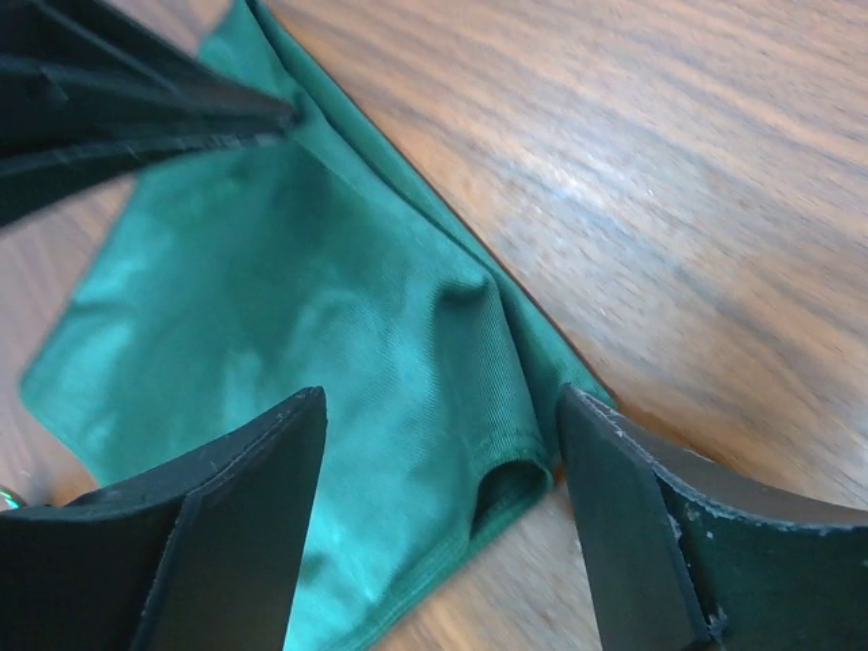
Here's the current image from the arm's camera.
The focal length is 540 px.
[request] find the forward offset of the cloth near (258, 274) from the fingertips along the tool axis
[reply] ~3.4 in
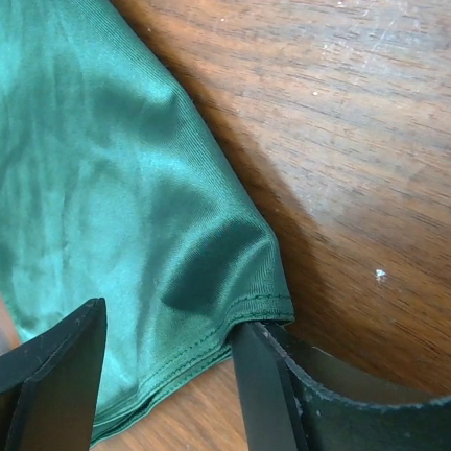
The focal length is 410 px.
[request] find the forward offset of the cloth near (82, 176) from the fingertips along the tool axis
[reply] ~3.0 in
